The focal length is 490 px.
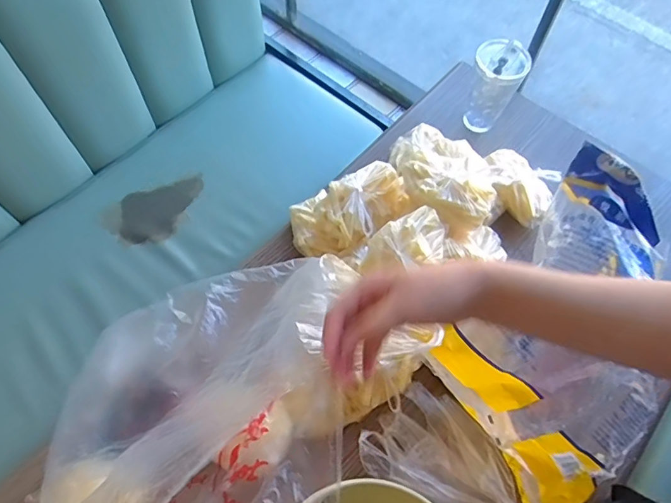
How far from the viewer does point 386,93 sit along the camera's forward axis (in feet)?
4.31

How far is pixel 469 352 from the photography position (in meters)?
0.52

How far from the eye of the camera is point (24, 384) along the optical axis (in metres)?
0.94

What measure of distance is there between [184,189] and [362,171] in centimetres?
60.3

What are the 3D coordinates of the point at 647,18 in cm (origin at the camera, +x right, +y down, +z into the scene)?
(141.6, -105.7, 223.4)

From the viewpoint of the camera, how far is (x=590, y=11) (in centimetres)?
233.6

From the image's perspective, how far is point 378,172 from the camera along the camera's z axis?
713 mm

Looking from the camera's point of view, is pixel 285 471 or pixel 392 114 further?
pixel 392 114

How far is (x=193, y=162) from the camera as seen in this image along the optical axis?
124.2 centimetres

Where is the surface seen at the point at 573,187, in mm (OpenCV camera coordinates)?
(284, -77, 587)

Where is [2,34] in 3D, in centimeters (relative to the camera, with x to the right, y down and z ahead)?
(-59.4, -38.7, 86.5)

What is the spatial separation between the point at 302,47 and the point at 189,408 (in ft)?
3.81

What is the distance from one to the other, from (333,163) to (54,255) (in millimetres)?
669

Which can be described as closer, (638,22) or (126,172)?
(126,172)

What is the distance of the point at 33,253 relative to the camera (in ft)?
3.52

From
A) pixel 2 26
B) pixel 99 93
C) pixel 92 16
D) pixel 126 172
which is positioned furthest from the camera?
pixel 126 172

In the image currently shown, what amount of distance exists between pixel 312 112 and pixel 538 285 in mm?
1065

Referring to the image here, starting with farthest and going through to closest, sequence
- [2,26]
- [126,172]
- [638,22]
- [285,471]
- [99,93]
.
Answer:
[638,22], [126,172], [99,93], [2,26], [285,471]

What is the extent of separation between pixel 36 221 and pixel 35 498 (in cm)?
83.8

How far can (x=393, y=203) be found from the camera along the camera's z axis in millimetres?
714

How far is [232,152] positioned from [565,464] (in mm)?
1027

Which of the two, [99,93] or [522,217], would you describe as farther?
[99,93]

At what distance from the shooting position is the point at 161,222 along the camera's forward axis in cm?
112.0
